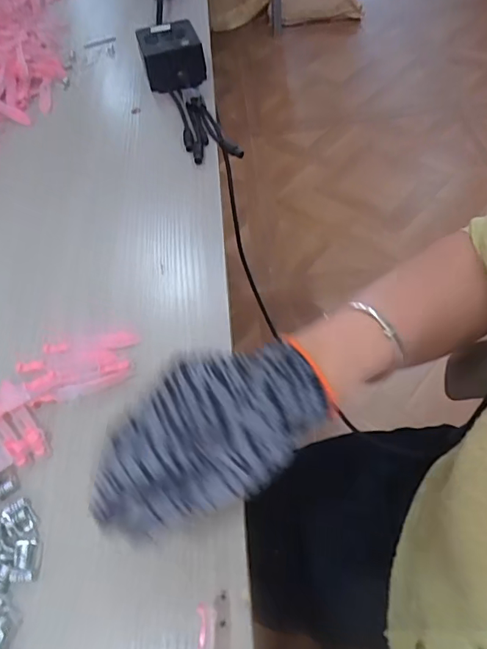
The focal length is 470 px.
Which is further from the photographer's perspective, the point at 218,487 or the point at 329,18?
the point at 329,18

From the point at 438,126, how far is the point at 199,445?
1.688m

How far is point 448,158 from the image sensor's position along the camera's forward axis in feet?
5.010

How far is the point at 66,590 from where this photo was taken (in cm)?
28.9

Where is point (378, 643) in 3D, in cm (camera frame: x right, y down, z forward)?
(13.5, 32.0, 47.2)

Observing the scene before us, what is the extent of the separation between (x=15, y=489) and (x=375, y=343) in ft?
0.848

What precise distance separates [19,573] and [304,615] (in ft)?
1.051

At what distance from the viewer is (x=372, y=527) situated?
50.3cm

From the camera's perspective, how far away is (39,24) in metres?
0.721

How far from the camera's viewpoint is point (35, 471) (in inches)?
13.00

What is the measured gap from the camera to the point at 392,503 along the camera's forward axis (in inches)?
19.77

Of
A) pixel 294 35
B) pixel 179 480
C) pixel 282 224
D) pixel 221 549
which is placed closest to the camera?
pixel 179 480

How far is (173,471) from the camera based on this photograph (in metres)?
0.236

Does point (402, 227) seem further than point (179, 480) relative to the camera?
Yes

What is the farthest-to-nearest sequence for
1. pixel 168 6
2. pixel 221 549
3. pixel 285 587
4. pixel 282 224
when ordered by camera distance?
1. pixel 282 224
2. pixel 168 6
3. pixel 285 587
4. pixel 221 549

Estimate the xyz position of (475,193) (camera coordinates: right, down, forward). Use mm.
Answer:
(715, -405, 1452)

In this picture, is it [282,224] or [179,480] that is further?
[282,224]

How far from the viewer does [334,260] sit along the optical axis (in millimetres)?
1372

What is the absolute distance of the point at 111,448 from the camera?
256 mm

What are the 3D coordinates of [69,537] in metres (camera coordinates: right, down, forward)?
(-0.112, 0.137, 0.304)

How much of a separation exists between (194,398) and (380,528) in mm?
356

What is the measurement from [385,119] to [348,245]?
61.1cm

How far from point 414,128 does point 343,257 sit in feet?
1.947
